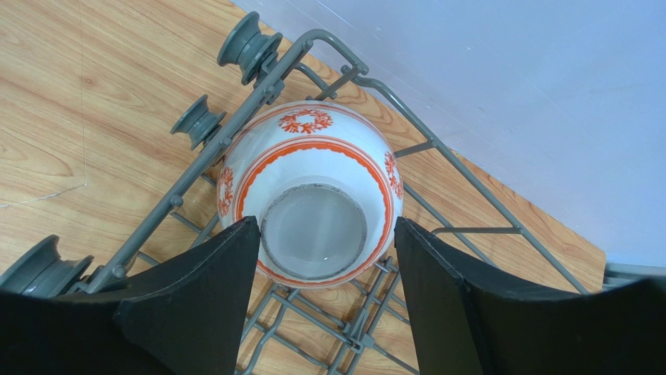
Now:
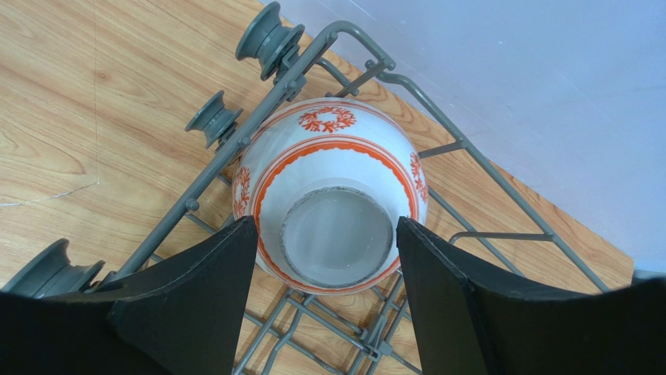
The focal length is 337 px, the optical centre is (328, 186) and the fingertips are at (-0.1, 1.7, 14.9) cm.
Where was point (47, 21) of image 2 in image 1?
[33, 28]
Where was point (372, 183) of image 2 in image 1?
[347, 180]
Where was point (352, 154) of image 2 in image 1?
[329, 154]
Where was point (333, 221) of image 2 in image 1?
[311, 216]
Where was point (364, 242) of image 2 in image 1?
[341, 236]
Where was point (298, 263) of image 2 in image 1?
[279, 257]
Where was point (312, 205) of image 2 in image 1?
[291, 201]
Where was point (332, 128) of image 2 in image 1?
[310, 130]
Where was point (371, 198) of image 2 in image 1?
[346, 194]
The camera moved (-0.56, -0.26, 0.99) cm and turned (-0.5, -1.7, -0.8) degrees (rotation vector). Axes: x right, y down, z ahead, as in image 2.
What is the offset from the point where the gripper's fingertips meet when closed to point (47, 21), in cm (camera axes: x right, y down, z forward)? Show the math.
In image 1: (33, 28)
Lens distortion: small
Without the rotation = (33, 28) rotated by (0.5, 1.7, 0.8) degrees = (51, 24)
Parallax in x = 51 - 47 = 4 px, too small to triangulate
Depth by eye ≈ 17.6 cm
Right of the camera ≈ -14.9 cm
Down from the camera ≈ -8.7 cm
Offset = (right, down, depth) - fingertips = (-14.9, -8.7, 17.6) - (-0.1, 1.7, 14.9) = (-14.8, -10.4, 2.7) cm
Between the fingers? no
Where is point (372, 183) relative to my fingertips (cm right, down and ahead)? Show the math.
In image 1: (347, 180)
Lens distortion: small
Without the rotation = (347, 180) rotated by (0.5, 1.7, 0.8) degrees = (357, 177)
Parallax in x = 357 - 372 = -15 px
Pixels from centre = 357 - 328 = 29 px
Depth = (focal length × move right - pixels from centre × move ahead) / parallax = (337 × (-0.56) - 29 × 0.99) / (-15) = (-188.72 - 28.71) / (-15) = -217.43 / (-15) = 14.5 cm
Right of the camera = (x - centre x) × depth / focal length = (372 - 328) × 14.5 / 337 = 1.9 cm
Down from the camera = (y - centre y) × depth / focal length = (183 - 186) × 14.5 / 337 = -0.1 cm
Offset = (right, down, depth) - fingertips = (1.9, -0.1, 14.5) - (-0.1, 1.7, 14.9) = (2.0, -1.8, -0.4) cm
Between the fingers? maybe
